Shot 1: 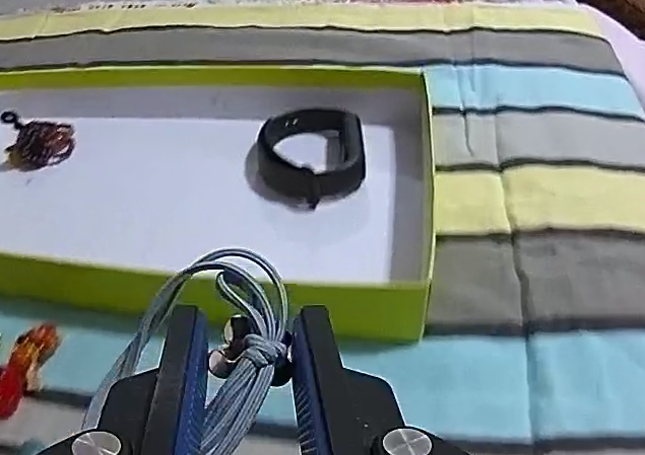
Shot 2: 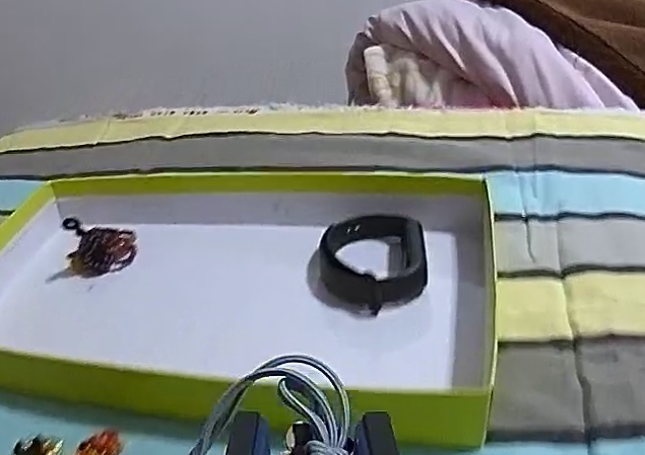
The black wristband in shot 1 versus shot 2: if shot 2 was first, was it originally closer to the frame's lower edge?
yes

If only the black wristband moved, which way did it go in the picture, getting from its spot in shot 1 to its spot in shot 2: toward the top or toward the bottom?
toward the bottom

